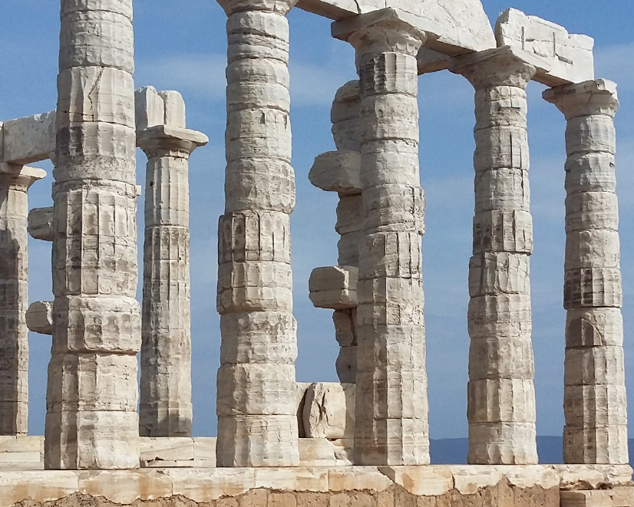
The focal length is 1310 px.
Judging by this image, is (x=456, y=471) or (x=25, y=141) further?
(x=25, y=141)

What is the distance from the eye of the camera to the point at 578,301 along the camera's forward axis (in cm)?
2400

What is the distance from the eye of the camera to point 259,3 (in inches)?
746

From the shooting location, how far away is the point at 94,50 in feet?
55.7

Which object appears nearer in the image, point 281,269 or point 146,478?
point 146,478

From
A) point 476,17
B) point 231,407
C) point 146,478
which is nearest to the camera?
point 146,478

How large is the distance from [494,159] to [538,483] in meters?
5.67

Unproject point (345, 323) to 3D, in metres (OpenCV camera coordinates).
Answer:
(0.49, 1.23, 23.02)

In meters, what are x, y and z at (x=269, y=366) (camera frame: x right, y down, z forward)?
(-0.67, 1.60, 18.54)

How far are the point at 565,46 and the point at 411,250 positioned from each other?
19.5ft

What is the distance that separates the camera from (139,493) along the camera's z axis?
51.0 ft

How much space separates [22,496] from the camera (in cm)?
1453

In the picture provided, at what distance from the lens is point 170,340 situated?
24498 mm

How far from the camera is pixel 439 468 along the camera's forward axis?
19439 mm

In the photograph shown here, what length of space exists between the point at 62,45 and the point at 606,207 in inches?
444

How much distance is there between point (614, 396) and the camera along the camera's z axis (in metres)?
23.6

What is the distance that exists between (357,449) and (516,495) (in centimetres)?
260

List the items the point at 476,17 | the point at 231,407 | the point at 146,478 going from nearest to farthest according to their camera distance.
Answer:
the point at 146,478 → the point at 231,407 → the point at 476,17

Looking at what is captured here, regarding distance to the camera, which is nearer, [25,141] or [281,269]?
[281,269]

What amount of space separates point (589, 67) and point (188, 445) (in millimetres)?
10228

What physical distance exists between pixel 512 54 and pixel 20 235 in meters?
10.7

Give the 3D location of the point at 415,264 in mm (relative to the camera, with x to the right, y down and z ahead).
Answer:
(1568, 173, 20814)

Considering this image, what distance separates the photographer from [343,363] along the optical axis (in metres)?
23.2
